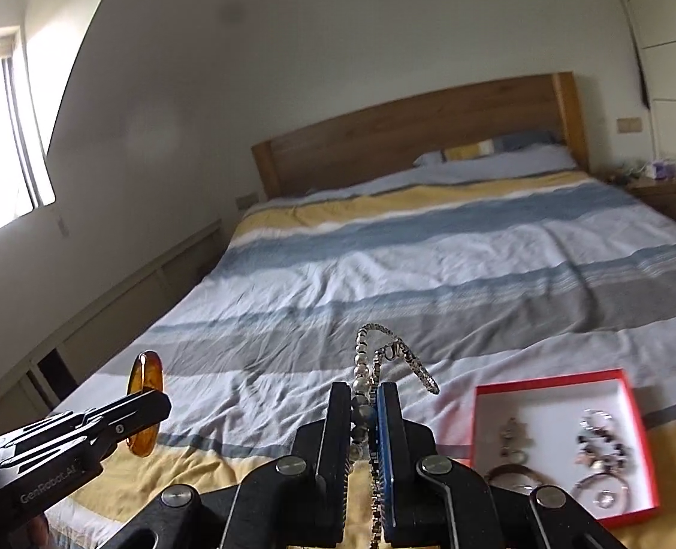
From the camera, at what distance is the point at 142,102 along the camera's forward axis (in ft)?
5.969

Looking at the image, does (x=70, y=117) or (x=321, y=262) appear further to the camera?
(x=70, y=117)

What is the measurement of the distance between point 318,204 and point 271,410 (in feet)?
4.277

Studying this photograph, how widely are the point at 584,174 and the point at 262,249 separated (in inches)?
56.29

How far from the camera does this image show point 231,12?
1834 mm

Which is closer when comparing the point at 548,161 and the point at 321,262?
the point at 321,262

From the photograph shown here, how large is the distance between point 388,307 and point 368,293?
0.334 ft

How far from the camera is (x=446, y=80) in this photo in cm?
170.6

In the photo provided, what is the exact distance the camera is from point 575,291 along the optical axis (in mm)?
587

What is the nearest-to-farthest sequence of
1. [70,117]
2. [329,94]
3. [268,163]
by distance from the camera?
[70,117]
[329,94]
[268,163]

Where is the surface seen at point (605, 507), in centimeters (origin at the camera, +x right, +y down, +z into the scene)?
(27.4, 23.8, 24.8)

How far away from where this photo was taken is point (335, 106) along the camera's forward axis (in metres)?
1.939

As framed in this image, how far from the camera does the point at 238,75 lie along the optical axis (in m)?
1.997

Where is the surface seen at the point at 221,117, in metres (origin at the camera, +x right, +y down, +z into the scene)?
(-0.752, -1.004, 2.133)

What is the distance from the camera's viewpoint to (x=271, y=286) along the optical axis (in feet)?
3.752

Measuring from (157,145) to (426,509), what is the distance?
2335mm

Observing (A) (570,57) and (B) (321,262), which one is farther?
(A) (570,57)

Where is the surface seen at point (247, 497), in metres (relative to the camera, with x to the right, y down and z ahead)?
(-0.020, 0.046, 0.065)

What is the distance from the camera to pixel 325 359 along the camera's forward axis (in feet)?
2.204

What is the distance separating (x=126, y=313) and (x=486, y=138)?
6.701 ft

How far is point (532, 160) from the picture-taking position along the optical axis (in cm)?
145.5

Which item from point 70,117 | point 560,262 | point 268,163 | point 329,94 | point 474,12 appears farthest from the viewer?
point 268,163

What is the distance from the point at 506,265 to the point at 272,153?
1692mm
